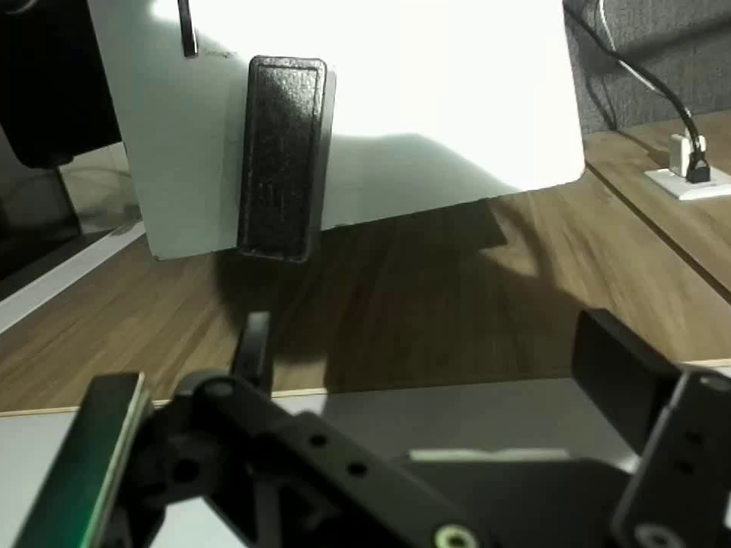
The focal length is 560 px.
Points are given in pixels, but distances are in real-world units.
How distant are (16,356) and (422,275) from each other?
54.9cm

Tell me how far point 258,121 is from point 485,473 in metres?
0.294

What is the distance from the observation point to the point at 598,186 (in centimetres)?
88.8

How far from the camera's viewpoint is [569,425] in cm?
41.0

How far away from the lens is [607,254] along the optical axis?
650mm

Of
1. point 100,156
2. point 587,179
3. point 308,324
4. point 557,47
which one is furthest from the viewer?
point 100,156

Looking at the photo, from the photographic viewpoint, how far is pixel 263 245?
358 millimetres

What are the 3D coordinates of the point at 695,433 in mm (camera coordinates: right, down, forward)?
(55, 27, 97)

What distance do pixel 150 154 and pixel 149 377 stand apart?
0.289m

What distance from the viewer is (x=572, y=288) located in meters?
0.590

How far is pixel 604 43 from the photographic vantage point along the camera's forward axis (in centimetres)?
115.9

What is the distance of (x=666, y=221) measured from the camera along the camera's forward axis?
703 mm

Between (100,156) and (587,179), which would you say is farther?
(100,156)

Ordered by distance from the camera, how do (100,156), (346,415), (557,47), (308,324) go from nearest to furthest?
(557,47), (346,415), (308,324), (100,156)

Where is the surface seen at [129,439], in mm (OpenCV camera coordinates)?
(-42, 29, 96)

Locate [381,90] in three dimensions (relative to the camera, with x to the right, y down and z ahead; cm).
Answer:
(1.0, -11.7, 35.7)

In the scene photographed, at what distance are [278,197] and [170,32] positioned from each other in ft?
0.456

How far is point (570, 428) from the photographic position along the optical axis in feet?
1.335

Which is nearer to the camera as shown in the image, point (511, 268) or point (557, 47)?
point (557, 47)

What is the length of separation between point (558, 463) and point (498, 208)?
0.824 meters

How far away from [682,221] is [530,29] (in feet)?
1.518

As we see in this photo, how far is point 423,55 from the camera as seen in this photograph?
34.8 centimetres

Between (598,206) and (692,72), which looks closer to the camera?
(598,206)
